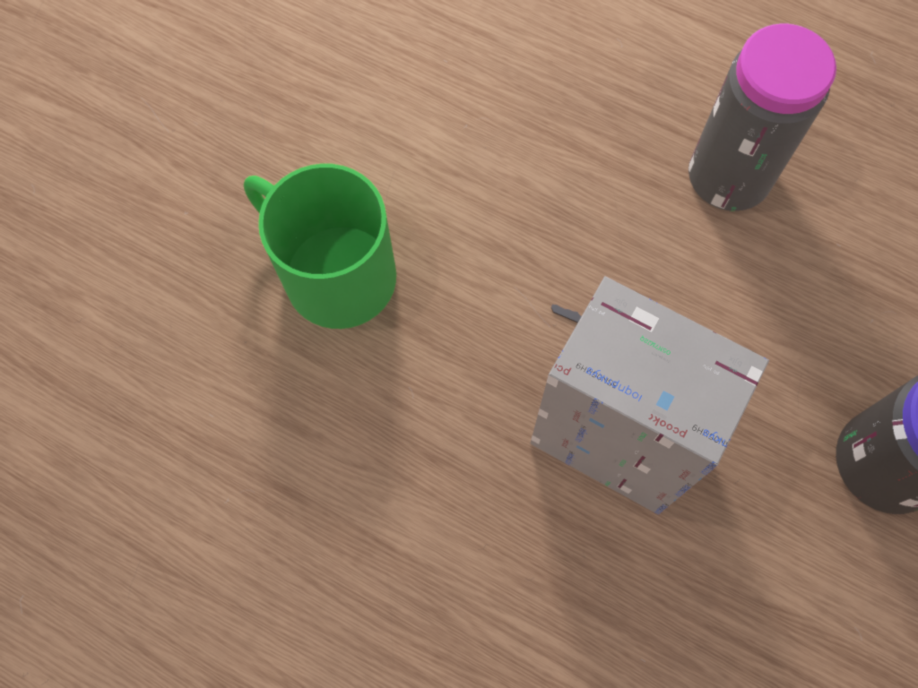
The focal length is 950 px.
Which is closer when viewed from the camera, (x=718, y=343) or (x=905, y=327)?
(x=718, y=343)

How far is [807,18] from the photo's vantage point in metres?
0.79

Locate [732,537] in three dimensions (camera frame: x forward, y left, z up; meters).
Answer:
(0.653, -0.188, -0.133)

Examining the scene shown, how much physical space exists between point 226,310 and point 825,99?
443 millimetres

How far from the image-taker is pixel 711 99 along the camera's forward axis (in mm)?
767

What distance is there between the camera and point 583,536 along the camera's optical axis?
0.66 meters

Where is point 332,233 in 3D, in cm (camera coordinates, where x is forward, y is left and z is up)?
(72.7, 9.7, 8.5)

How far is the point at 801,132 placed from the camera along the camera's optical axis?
2.065 ft

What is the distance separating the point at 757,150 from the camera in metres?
0.65

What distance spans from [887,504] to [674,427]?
8.68 inches

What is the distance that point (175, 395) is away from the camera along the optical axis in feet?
2.27

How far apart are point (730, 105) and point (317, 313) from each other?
315mm

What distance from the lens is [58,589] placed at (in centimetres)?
64.6

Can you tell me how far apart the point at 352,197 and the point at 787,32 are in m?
0.31

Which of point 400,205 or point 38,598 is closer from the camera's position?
point 38,598

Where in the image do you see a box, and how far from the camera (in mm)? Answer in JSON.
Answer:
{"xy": [644, 397], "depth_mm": 513}

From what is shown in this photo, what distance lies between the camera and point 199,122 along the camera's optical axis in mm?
765

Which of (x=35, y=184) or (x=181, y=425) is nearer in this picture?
(x=181, y=425)

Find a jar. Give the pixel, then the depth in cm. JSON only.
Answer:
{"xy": [761, 116], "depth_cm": 61.2}
